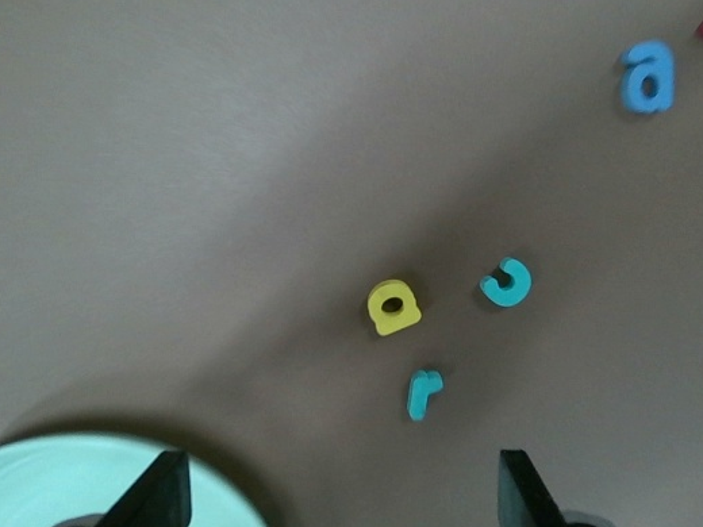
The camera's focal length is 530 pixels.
<question>How long is a straight line from the fingertips to the round pale mint-green plate near [20, 488]? Use centimeters. Answer in a sentence.</question>
<answer>Measured at the fingertips, my distance to the round pale mint-green plate near [20, 488] is 20 centimetres.</answer>
